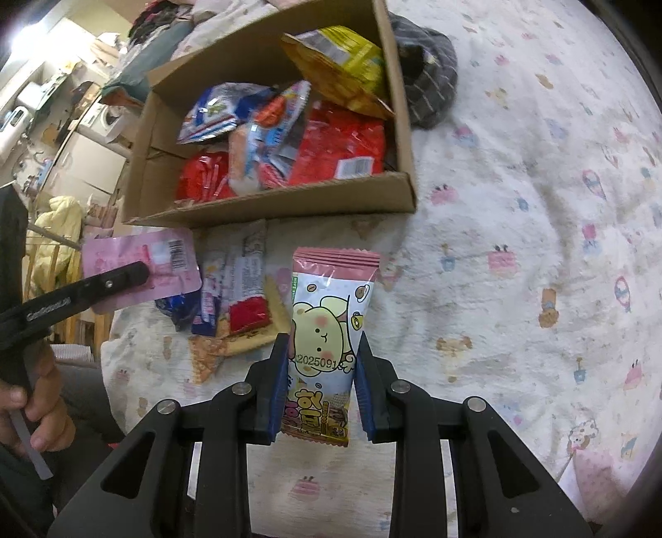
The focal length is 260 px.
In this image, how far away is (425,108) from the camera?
180mm

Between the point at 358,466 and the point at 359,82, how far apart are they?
259mm

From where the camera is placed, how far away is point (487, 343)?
5.26 inches

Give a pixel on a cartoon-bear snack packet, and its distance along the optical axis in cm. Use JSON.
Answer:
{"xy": [327, 327], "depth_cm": 10.2}

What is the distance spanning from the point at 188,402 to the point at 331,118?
0.297 metres

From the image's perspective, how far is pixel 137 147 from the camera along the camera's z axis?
211 millimetres

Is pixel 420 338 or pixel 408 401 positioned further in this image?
pixel 420 338

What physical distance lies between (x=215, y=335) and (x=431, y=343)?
0.175 metres

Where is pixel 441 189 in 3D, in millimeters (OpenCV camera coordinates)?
(98, -70, 181)

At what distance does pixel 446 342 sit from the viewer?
147 millimetres

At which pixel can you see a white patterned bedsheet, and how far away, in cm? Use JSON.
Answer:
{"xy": [538, 248], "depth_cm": 13.2}

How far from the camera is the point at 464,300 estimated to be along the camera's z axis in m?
0.148

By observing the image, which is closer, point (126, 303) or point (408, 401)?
point (408, 401)

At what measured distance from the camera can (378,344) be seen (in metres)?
0.168

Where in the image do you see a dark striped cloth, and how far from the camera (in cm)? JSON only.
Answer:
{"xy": [430, 95], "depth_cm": 16.7}

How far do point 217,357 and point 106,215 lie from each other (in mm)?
2346

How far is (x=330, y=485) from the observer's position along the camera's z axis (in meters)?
0.137

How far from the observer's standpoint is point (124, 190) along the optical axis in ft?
0.688

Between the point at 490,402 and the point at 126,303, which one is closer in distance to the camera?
the point at 490,402

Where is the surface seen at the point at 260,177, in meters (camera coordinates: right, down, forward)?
(-0.045, -0.073, 0.175)
